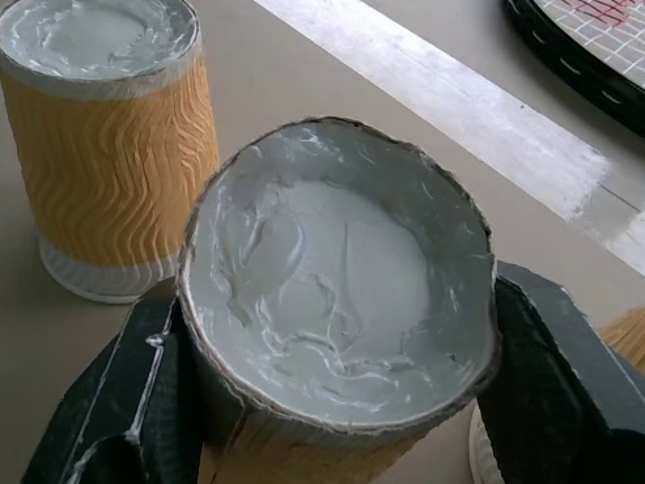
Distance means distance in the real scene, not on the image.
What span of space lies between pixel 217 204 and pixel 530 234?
170 millimetres

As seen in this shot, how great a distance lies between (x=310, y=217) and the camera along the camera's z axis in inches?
3.46

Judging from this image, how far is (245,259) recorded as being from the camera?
81 millimetres

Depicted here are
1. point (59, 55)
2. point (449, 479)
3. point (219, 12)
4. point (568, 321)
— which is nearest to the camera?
point (568, 321)

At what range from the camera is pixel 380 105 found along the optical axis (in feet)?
0.838

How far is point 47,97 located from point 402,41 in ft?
0.720

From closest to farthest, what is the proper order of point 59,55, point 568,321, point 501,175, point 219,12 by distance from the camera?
point 568,321, point 59,55, point 501,175, point 219,12

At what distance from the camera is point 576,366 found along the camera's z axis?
0.067 metres

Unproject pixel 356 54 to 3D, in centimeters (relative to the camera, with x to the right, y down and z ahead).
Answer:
(1.8, -10.2, 27.8)

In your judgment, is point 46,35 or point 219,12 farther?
point 219,12

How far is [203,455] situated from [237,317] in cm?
3.5

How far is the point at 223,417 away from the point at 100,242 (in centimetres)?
9.4

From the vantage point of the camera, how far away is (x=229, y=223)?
0.083m

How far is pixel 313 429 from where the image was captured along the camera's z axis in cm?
6.9

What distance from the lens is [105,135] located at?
0.127 m

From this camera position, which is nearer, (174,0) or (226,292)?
(226,292)

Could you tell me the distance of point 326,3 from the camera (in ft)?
0.998

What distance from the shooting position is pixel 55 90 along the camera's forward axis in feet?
0.392

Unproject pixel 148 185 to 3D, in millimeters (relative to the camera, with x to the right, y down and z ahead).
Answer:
(-49, -16, 140)

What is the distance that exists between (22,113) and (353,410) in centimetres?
11.3

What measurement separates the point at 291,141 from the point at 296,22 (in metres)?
0.226

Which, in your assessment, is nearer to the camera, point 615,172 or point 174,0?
point 174,0

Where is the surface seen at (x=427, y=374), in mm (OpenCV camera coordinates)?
(15, 19, 78)
